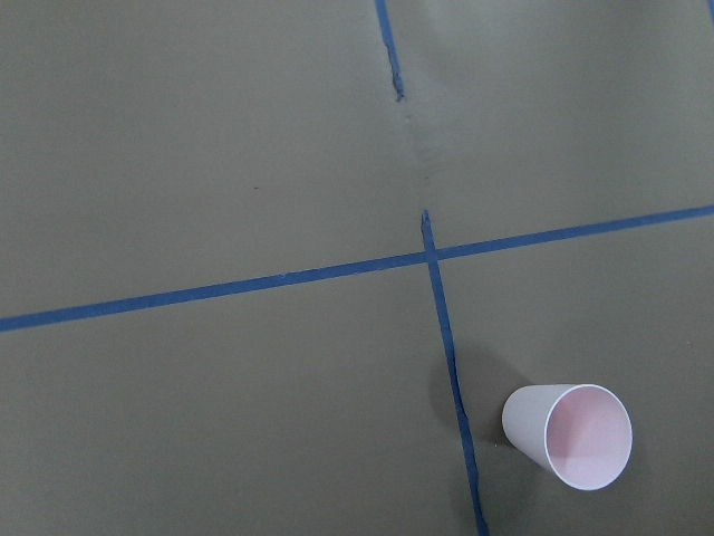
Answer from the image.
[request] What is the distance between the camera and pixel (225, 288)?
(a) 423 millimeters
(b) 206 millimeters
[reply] a
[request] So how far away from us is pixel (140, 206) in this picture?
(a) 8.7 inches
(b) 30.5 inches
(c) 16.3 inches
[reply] c
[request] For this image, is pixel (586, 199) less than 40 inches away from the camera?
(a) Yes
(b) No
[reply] a
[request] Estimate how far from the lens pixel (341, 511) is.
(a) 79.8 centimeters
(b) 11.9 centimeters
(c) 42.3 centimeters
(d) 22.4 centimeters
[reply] c
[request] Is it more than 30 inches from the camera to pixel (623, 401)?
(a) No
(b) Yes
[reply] a
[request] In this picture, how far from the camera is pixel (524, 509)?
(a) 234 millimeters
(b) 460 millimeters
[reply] b
